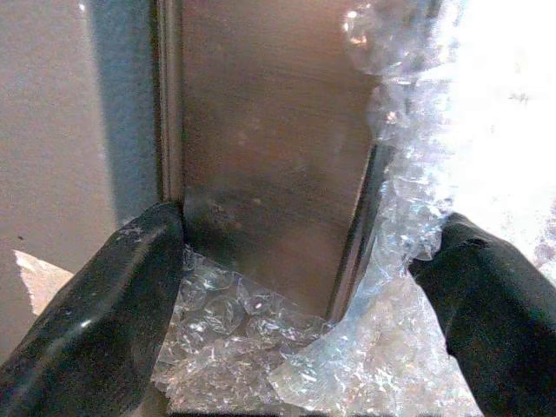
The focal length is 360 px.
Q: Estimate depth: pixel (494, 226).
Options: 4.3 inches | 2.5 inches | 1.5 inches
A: 4.3 inches
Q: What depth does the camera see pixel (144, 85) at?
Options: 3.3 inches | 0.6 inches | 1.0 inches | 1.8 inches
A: 3.3 inches
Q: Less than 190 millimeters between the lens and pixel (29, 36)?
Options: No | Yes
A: Yes
